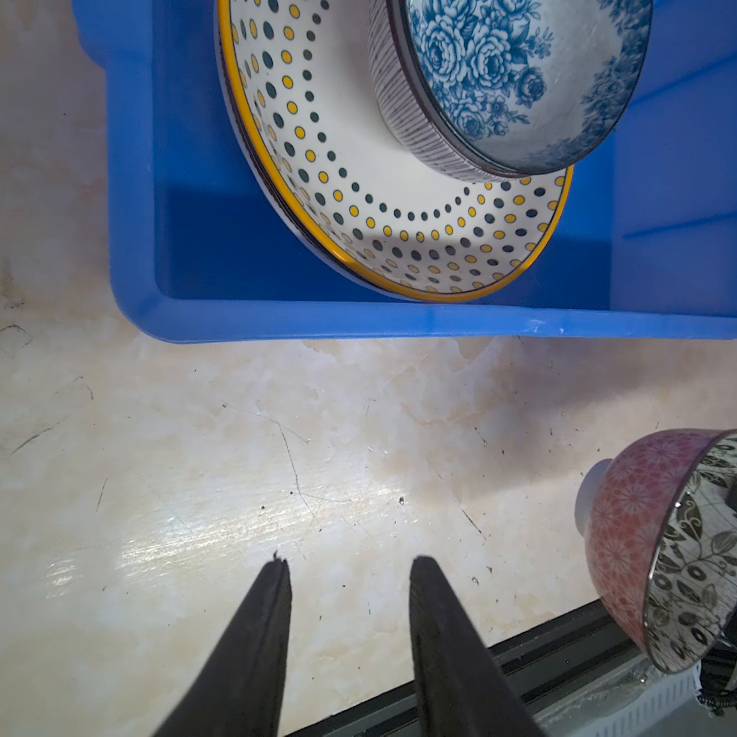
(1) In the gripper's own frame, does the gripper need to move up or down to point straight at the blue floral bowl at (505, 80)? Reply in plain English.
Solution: To aim directly at the blue floral bowl at (505, 80), the end effector must shift, in its own frame, up.
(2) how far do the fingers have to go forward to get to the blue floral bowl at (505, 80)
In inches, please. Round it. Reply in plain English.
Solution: The fingertips would come level with the blue floral bowl at (505, 80) after a forward move of 7 inches.
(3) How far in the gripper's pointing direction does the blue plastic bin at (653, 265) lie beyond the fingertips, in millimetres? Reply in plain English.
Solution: Along where the gripper points, the separation between its tips and the blue plastic bin at (653, 265) is 241 millimetres.
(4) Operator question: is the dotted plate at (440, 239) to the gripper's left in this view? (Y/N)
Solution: N.
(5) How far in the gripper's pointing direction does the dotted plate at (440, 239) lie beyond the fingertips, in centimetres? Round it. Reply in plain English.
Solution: The approach-axis offset between the TCP and the dotted plate at (440, 239) is 17 centimetres.
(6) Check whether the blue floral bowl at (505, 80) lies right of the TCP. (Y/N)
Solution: Y.
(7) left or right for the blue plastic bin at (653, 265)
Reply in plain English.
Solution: To center on the blue plastic bin at (653, 265), the arm must translate right.
